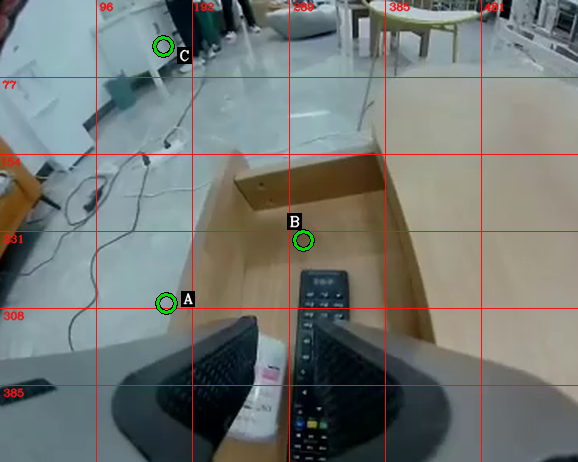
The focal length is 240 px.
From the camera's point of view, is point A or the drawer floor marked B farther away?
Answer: Point A.
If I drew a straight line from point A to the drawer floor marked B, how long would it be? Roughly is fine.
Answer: ~55cm.
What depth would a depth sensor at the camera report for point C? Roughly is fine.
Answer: ~179cm.
